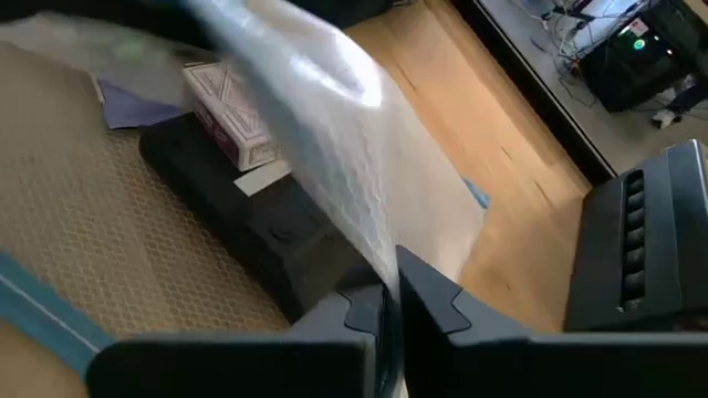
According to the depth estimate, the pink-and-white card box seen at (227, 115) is 16.2cm from the camera.
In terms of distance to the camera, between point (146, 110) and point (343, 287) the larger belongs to point (146, 110).
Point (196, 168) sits 17.7cm from the camera.
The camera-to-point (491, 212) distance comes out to 29.0cm.
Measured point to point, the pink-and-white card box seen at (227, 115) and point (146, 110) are 7.2cm apart.
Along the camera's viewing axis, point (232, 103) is 16.1cm out.
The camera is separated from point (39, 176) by 16.5cm.
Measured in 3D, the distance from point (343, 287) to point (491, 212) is 24.4cm.
